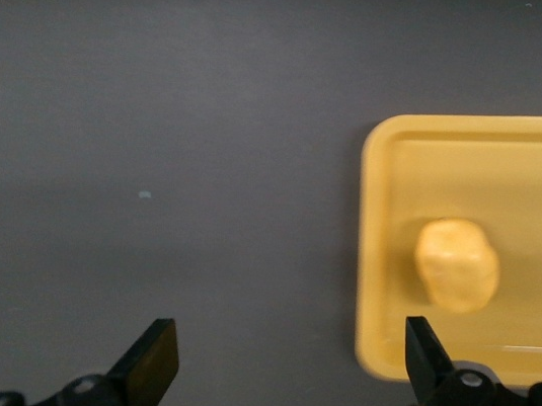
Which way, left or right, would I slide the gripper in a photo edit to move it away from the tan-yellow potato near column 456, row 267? left
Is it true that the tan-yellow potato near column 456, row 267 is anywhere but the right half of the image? no
